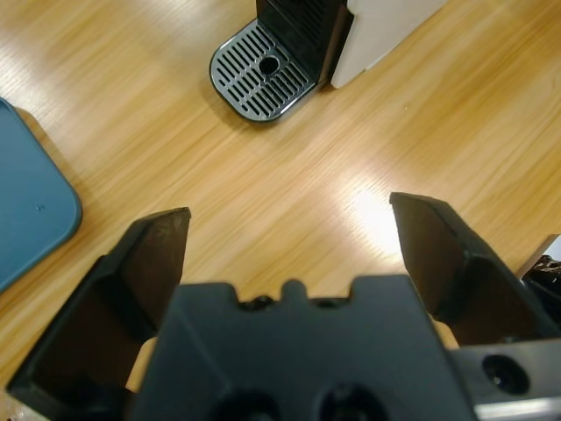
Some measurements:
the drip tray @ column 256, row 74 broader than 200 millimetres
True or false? false
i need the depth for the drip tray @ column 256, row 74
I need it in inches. It's about 9.5 inches away.
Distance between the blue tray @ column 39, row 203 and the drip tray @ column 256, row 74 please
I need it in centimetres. Roughly 23.9 centimetres in a straight line.
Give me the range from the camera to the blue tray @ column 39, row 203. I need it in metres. It's 0.244 metres away.
